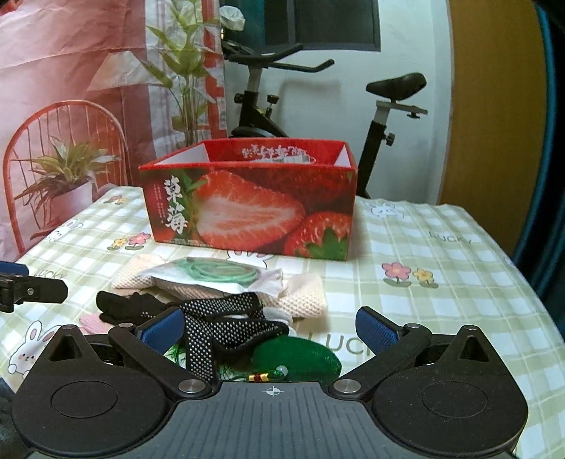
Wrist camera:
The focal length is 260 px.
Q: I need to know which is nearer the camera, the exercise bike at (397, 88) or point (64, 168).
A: Point (64, 168)
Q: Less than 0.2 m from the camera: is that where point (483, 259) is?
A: No
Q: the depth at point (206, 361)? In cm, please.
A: 18.7 cm
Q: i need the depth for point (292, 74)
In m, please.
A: 1.177 m
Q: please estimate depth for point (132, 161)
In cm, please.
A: 73.1 cm
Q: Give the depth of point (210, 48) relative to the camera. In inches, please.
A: 32.5 in
